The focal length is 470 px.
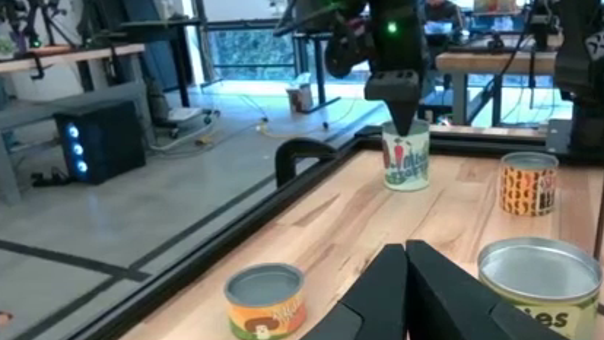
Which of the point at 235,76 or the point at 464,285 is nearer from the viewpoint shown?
the point at 464,285

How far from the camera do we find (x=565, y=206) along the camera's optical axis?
0.529 m

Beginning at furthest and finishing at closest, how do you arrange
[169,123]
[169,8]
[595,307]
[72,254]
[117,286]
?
[169,8] → [169,123] → [72,254] → [117,286] → [595,307]

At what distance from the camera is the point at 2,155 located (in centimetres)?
300.9

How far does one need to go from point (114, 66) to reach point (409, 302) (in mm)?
3770

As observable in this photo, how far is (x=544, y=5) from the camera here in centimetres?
172.0

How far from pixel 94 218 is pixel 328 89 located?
8.735 feet

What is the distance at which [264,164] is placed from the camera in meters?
3.243

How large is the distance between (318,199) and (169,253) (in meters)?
1.712

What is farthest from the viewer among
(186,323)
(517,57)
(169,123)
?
(169,123)

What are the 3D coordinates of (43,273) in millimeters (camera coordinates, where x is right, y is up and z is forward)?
(-1098, -445, 2148)

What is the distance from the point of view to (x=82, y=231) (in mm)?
2516

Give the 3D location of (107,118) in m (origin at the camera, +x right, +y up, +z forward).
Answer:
(-1.229, 0.324, 3.188)

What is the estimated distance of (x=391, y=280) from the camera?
81mm

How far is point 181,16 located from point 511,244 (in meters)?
4.402

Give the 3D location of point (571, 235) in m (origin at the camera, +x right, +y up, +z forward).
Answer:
(0.283, -0.069, 0.465)

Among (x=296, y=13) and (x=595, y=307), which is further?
(x=296, y=13)

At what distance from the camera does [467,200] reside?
57.0cm

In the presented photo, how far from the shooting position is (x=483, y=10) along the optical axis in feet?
7.713

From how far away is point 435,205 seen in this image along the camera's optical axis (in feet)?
1.871

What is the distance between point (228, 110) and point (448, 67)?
3040 millimetres

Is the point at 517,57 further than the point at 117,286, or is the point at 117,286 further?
the point at 117,286

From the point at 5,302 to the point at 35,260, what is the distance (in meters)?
0.342
